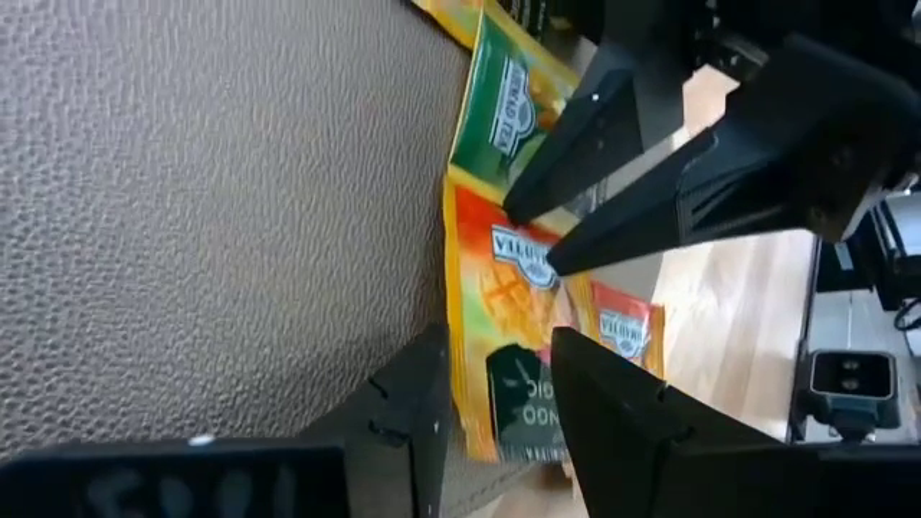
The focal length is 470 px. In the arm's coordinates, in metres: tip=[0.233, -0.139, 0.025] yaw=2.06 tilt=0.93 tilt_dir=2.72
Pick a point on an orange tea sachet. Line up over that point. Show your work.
Orange tea sachet: at (502, 311)
Where the gripper would land: (461, 344)
Error right in the image ~ 0.016 m
Error up in the image ~ 0.009 m
Image right, in the arm's axes = (cos(yaw), sin(yaw)) = (cos(2.06), sin(2.06)) = (-0.470, 0.883)
Image up, in the arm's axes = (-sin(yaw), cos(yaw)) = (-0.883, -0.470)
Move = error right * image right + error up * image up = 0.016 * (-0.470, 0.883) + 0.009 * (-0.883, -0.470) = (-0.015, 0.010) m
Target = tip + move = (0.233, -0.139) + (-0.015, 0.010) = (0.218, -0.129) m
Length of the move = sqrt((-0.015)**2 + 0.010**2) = 0.018 m
Lined up before the move (within 0.02 m)? 0.018 < 0.02, so yes
